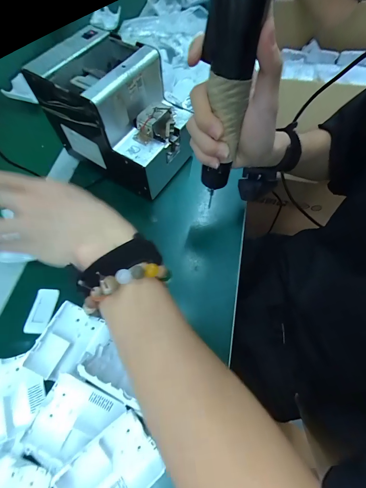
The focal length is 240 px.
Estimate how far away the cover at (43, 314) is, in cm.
30.5
